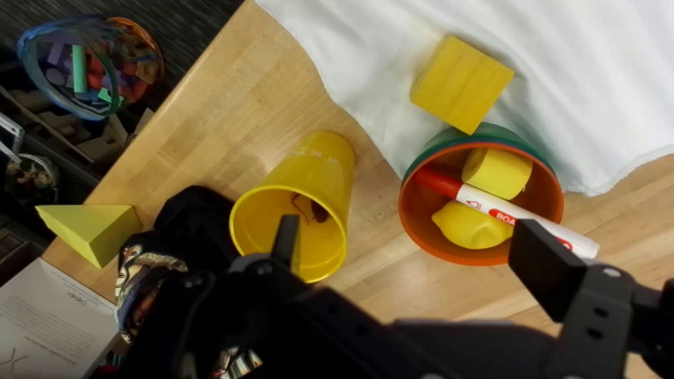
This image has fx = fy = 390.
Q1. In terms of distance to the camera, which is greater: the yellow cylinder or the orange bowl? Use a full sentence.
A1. Comparing the yellow cylinder with the orange bowl, the object at greater depth is the orange bowl.

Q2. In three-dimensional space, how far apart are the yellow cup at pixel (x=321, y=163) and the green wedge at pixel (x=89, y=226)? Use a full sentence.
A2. The distance of the yellow cup from the green wedge is about 30.2 cm.

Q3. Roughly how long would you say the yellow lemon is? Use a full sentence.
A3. Judging from the image, the yellow lemon is about 5.9 cm long.

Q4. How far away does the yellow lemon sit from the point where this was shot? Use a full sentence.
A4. The yellow lemon has a depth from the camera of 31.1 cm.

